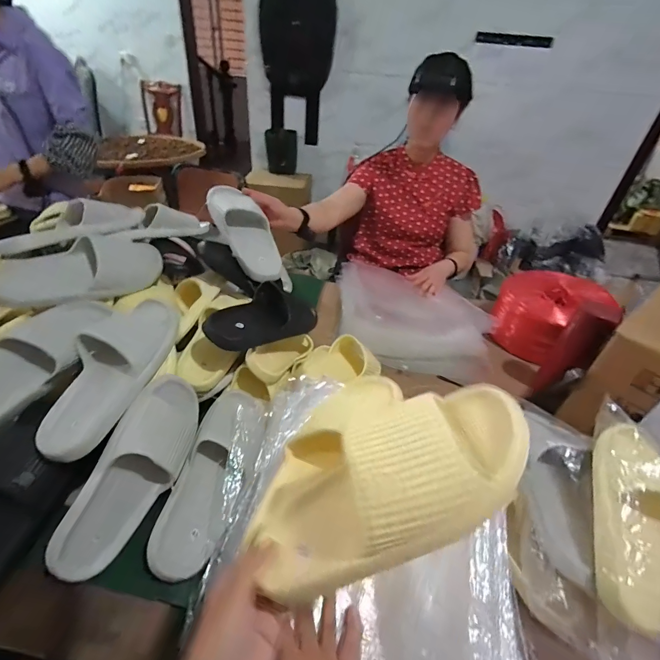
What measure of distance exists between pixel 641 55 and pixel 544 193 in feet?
2.07

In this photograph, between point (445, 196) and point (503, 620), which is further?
point (445, 196)

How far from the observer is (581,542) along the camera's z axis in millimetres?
424

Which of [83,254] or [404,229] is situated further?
[404,229]

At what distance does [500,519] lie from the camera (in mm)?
441

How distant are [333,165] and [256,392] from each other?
81.55 inches

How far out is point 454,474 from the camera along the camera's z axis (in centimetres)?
24.7

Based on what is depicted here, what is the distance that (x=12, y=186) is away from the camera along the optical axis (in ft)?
3.25

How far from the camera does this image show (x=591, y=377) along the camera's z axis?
60.4 cm

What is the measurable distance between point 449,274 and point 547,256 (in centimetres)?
143.1

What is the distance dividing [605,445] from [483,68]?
7.126 ft

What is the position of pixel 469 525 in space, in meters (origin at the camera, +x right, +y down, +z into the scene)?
(0.097, 0.137, 0.246)

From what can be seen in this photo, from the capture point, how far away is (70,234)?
0.65m

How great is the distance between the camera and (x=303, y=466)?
0.42 m

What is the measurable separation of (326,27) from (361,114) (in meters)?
0.45

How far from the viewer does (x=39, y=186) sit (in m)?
1.02

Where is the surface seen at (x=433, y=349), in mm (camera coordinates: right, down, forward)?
(226, 44, 779)

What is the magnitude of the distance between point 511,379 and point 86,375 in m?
0.83

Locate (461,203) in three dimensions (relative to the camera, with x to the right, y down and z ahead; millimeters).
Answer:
(419, -406, 1147)

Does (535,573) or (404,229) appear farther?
(404,229)

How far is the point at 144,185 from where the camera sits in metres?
2.34

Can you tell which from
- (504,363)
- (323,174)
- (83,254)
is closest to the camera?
(83,254)

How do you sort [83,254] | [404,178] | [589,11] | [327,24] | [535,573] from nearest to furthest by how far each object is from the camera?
1. [535,573]
2. [83,254]
3. [404,178]
4. [589,11]
5. [327,24]
